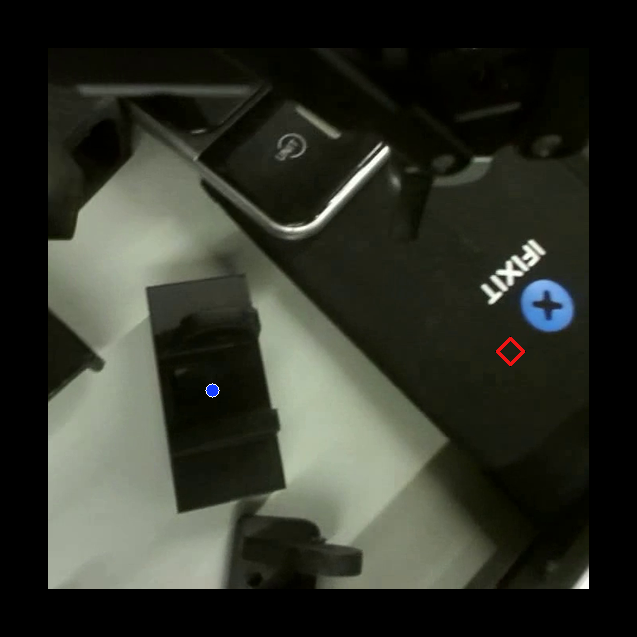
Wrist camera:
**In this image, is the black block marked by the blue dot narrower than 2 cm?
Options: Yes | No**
No

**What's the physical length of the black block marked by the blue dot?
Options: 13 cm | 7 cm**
7 cm

